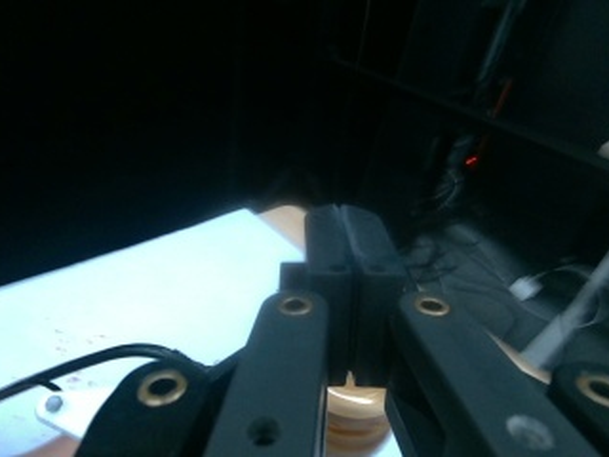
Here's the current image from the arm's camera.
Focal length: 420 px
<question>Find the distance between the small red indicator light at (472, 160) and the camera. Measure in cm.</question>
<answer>Around 193.4 centimetres</answer>
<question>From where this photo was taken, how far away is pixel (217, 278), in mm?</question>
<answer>Around 518 millimetres</answer>
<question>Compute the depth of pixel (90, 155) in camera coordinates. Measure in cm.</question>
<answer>Around 99.3 centimetres</answer>
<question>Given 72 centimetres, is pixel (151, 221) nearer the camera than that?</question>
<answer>No</answer>
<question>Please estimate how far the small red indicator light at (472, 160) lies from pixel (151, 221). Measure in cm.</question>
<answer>Around 146.2 centimetres</answer>
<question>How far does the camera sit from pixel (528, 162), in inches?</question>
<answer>Around 66.1 inches</answer>
